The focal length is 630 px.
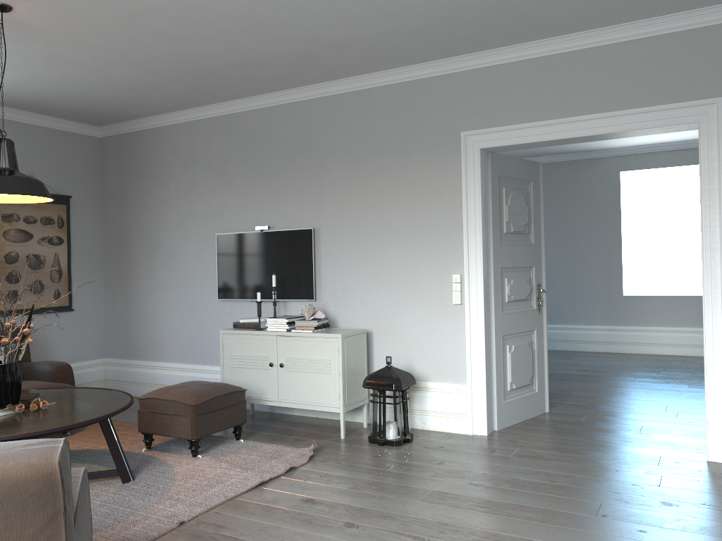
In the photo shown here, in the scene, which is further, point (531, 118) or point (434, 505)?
point (531, 118)

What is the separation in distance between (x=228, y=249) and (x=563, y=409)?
3212mm

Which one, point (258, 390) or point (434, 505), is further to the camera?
point (258, 390)

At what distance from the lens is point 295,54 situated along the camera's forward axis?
14.4ft

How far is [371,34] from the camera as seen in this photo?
13.3 feet

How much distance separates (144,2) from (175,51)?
0.78 metres

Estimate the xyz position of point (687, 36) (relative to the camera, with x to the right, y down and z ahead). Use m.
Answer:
(2.01, -1.42, 3.86)

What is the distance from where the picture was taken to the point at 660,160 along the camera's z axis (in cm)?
815

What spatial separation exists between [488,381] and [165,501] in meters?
2.35

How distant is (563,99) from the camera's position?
4.22 meters

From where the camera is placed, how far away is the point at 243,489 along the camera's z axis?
11.4 ft

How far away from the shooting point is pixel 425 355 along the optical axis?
4.74 metres

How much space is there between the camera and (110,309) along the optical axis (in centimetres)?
646

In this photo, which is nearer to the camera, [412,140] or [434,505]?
[434,505]

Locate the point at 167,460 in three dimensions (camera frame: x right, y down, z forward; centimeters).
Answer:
(-126, 126, 406)

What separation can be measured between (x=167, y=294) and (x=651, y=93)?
4482 millimetres

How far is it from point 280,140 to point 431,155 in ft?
4.66

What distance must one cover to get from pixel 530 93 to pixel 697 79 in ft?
3.35

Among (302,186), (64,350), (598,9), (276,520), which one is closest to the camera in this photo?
(276,520)

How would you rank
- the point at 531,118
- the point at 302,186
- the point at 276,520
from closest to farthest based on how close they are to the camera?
the point at 276,520
the point at 531,118
the point at 302,186

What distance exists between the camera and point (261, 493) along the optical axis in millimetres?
3449

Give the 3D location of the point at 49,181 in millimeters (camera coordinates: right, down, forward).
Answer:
(-2990, -816, 5992)

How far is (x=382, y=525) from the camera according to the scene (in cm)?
298
